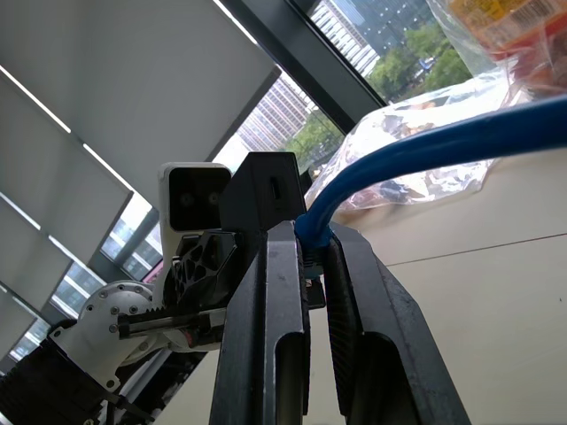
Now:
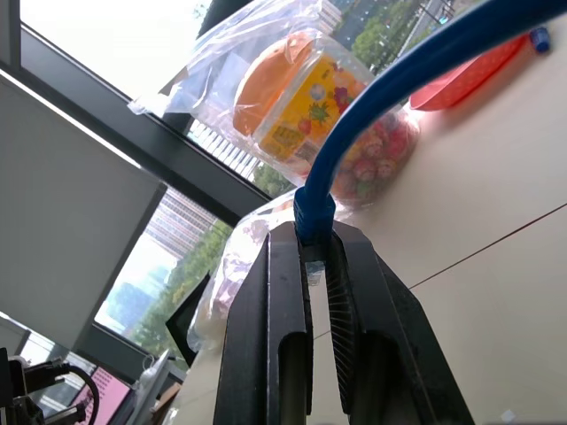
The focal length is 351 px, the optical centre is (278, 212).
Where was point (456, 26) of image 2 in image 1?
on the gripper
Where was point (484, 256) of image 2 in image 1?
out of view
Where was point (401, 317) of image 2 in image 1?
on the gripper
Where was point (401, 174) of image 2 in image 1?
out of view
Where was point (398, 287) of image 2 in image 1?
on the gripper
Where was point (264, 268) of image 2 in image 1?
on the gripper
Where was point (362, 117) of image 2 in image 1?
on the gripper
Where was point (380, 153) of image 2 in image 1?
out of view
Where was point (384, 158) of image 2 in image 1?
out of view
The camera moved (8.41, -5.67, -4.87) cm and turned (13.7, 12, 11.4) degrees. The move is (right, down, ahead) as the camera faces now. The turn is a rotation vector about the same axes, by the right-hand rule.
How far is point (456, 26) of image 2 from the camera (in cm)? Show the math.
Same point in image 1: it moves with the camera, so can't triangulate
Depth by eye ≈ 5.2 cm
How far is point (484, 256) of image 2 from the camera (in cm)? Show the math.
Same point in image 1: out of view, so can't triangulate
Depth by eye ≈ 20.2 cm
